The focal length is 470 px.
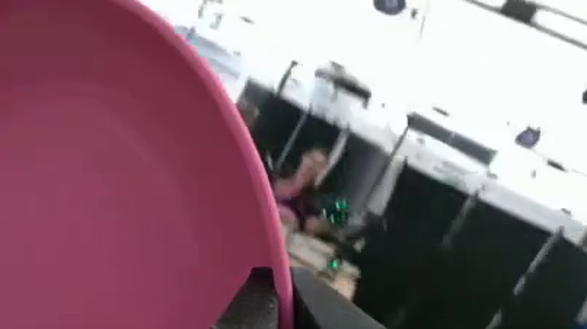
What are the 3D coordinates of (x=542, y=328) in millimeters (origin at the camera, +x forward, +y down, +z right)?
(4070, 1383, 2081)

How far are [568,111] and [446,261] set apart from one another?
1.509m

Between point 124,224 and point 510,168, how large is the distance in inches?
169.89

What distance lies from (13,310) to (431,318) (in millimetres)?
4317

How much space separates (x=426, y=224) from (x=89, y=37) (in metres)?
4.118

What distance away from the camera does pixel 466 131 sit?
4.047 meters

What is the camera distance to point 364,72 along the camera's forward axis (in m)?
4.034

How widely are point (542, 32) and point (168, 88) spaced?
4347 mm

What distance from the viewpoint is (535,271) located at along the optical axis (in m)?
4.085

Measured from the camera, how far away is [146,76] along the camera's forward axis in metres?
0.128

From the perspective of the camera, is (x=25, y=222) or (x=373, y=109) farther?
(x=373, y=109)

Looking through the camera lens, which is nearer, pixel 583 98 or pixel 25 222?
pixel 25 222

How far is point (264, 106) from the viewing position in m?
3.977

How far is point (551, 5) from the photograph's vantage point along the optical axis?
3.529 metres

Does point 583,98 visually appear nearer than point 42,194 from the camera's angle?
No

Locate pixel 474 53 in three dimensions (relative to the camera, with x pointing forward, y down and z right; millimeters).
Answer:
(3995, -872, 1414)

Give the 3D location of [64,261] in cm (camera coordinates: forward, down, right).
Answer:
(13.7, 3.0, -7.1)

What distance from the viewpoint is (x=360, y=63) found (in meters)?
4.030

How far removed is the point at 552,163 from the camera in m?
4.042

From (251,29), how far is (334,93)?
86.5 centimetres

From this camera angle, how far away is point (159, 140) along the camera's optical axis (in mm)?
132
